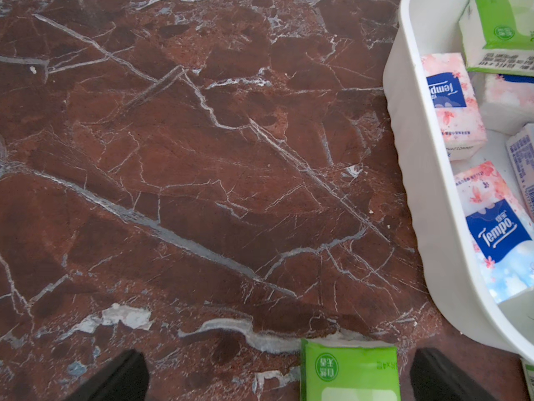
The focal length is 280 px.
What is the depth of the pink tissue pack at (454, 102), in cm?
20.3
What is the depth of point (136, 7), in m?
0.265
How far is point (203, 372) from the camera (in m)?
0.169
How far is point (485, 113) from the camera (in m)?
0.214
